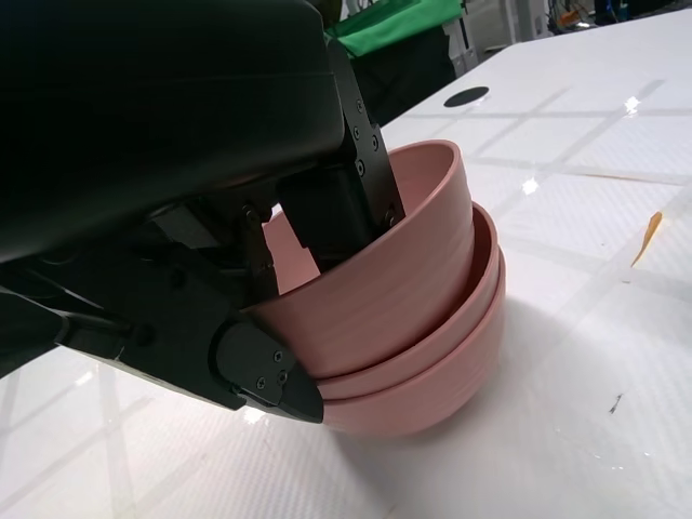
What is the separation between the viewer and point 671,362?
17.4 centimetres

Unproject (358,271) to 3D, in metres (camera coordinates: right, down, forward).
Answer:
(0.002, 0.003, 0.113)

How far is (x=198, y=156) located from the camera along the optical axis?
0.214ft

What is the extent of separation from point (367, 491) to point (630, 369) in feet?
0.403

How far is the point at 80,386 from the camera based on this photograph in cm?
34.5

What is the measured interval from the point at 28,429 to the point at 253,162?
0.366m

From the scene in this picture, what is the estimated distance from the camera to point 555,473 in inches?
6.22

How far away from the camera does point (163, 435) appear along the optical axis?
0.262 meters

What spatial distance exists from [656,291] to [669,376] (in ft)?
0.169

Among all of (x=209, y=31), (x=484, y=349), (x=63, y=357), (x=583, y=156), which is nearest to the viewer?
(x=209, y=31)

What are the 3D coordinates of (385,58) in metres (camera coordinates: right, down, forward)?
(0.068, -0.408, 0.867)

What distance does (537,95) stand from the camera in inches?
18.44

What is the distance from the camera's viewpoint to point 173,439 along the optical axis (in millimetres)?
255

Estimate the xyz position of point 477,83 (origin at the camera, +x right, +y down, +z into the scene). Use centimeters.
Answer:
(17.2, -24.1, 58.5)

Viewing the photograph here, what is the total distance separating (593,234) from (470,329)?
155mm

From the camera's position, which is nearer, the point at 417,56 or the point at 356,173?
the point at 356,173

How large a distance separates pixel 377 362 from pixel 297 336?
0.029m

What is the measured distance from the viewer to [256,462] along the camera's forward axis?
21.8cm

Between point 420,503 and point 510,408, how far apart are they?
0.056 metres

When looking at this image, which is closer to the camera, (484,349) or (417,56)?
(484,349)

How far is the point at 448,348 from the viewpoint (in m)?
0.143

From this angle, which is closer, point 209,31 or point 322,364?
point 209,31

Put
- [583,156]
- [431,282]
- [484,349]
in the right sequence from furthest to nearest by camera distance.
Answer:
[583,156], [484,349], [431,282]
